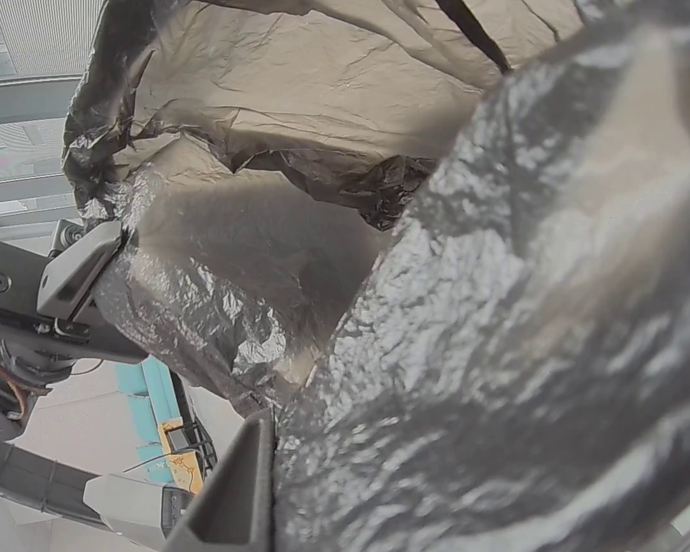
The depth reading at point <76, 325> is one hundred thirty-eight millimetres.
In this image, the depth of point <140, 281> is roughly one hundred eleven millimetres.
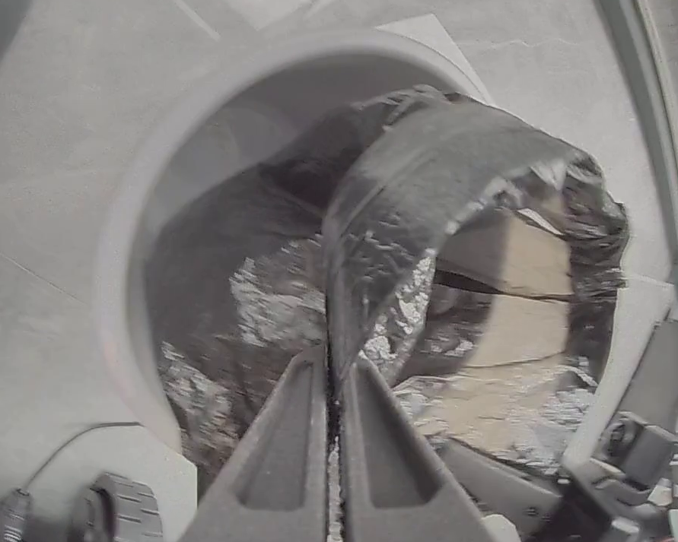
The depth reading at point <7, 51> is two hundred twenty-four millimetres.
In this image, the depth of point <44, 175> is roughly two hundred eighty-three millimetres.
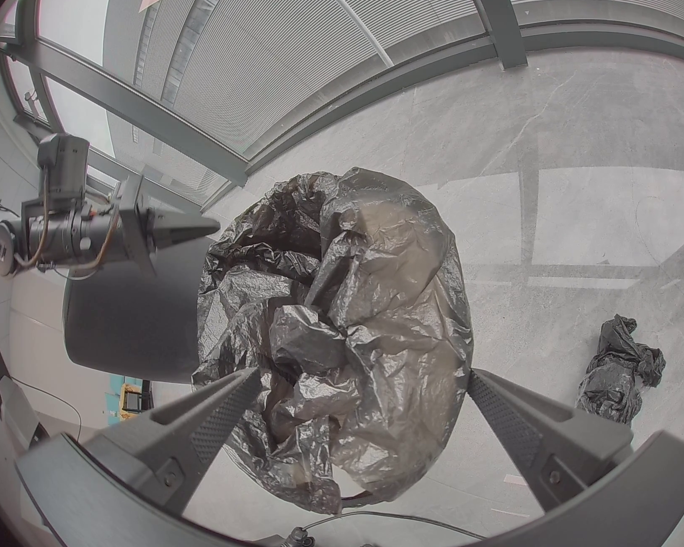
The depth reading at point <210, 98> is seven hundred eighty-two millimetres.
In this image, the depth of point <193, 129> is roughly nine hundred ninety-five millimetres.
